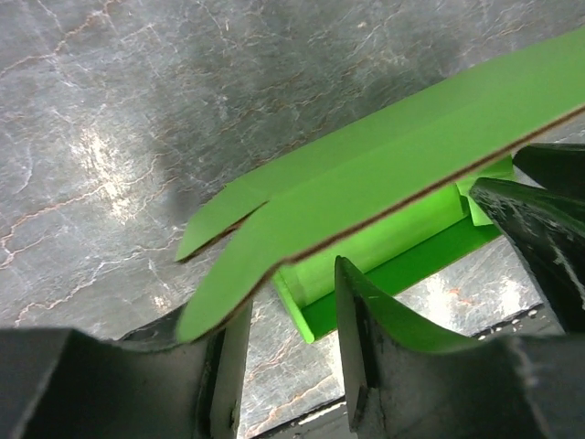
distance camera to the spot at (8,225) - 14 centimetres
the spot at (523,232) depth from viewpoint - 15 centimetres
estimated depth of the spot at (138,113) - 14 centimetres
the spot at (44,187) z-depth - 14 centimetres
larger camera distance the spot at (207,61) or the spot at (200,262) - the spot at (200,262)
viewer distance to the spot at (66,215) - 15 centimetres
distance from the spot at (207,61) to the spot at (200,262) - 9 centimetres
